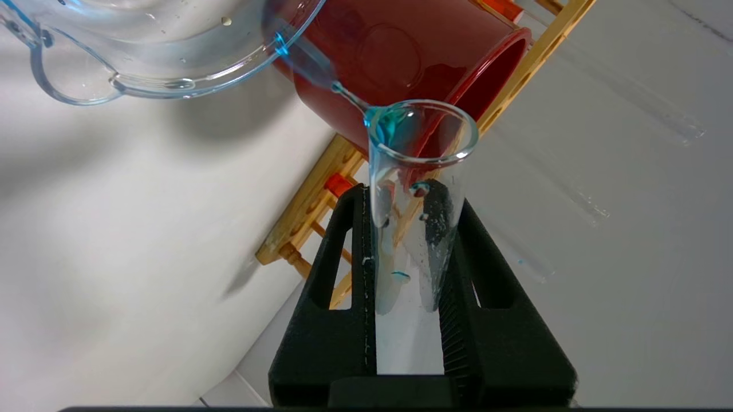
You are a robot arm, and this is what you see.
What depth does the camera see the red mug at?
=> around 12.2 cm
